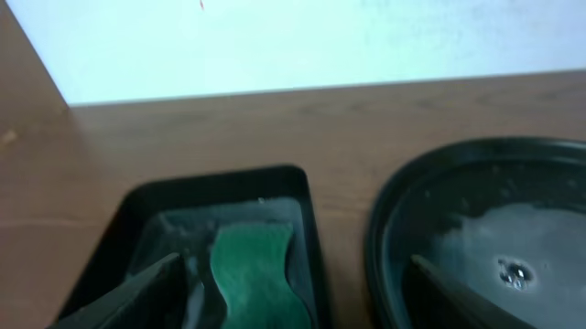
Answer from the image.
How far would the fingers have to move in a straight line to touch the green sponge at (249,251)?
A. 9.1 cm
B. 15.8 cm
B
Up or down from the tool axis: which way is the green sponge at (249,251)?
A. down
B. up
A
